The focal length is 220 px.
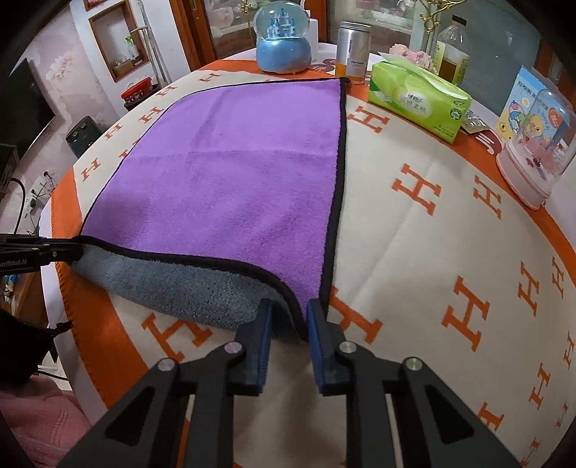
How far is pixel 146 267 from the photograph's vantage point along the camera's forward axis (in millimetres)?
146

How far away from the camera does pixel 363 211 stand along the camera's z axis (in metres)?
0.17

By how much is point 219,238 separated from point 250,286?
0.177ft

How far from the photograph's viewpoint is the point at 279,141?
0.21 meters

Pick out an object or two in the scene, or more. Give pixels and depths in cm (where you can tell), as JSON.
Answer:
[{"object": "clear domed ornament", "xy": [536, 151]}, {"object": "green tissue pack", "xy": [418, 97], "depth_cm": 18.6}, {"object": "metal can", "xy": [355, 50]}, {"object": "blue snow globe", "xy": [283, 40]}]

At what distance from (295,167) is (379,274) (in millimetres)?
116

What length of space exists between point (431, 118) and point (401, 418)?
0.969 feet

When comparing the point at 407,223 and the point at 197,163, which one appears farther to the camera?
the point at 197,163

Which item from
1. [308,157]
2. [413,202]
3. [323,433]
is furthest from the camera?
[308,157]

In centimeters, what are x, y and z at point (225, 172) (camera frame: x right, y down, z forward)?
(-6.0, -7.0, 19.2)

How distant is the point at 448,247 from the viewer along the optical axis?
0.15m

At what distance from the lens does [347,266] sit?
0.15m

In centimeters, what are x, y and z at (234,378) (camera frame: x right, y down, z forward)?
(-1.9, 4.6, 6.6)

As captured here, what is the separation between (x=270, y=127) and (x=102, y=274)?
23.0 cm

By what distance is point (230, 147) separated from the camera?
0.680 ft

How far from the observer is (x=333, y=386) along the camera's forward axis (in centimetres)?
6.5

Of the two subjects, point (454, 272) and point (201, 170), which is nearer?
point (454, 272)

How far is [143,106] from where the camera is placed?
0.33m
